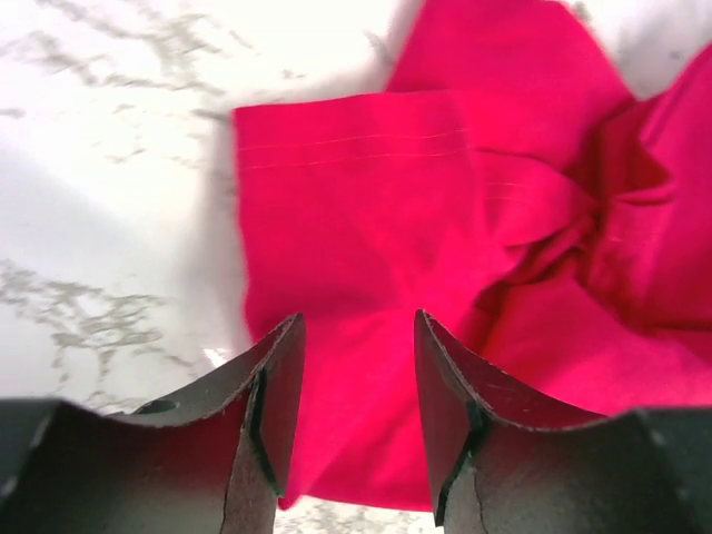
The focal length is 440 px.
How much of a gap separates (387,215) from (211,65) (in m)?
0.081

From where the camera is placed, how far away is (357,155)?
0.162 metres

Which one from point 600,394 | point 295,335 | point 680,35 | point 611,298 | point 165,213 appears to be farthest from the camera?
point 680,35

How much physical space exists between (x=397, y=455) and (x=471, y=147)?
13.6 centimetres

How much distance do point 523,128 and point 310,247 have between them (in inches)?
4.27

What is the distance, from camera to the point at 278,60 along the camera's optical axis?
0.525 ft

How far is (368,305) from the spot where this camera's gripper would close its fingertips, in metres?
0.019

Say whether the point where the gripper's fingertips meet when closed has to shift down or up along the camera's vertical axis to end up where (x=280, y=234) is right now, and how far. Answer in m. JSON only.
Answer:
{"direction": "up", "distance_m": 0.031}

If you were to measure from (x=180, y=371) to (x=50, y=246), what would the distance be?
63 millimetres

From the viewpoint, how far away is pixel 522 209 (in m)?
0.193

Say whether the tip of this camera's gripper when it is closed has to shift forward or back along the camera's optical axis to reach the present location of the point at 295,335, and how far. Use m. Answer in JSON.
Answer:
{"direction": "back", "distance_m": 0.021}

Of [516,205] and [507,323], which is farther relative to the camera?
[507,323]

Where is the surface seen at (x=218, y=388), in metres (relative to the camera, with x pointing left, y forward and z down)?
(0.028, 0.083, 0.023)

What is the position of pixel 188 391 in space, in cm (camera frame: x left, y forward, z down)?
(3.3, 8.2, 2.3)

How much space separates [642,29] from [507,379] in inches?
10.50

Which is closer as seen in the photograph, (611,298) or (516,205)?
(516,205)

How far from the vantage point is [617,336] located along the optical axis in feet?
0.688

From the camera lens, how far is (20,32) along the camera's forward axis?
0.409 ft

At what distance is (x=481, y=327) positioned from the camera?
0.733ft

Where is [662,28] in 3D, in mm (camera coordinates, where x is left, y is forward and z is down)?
(-182, 262, -146)

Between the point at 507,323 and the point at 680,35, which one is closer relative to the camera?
the point at 507,323

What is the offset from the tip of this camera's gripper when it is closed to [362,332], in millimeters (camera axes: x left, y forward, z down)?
(-2, 19, 6)

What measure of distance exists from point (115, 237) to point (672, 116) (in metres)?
0.250

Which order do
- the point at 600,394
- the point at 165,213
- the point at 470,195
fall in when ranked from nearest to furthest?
the point at 165,213 < the point at 470,195 < the point at 600,394

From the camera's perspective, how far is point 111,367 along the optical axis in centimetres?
15.7

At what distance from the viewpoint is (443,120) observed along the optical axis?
0.171 m

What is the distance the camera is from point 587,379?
0.647 ft
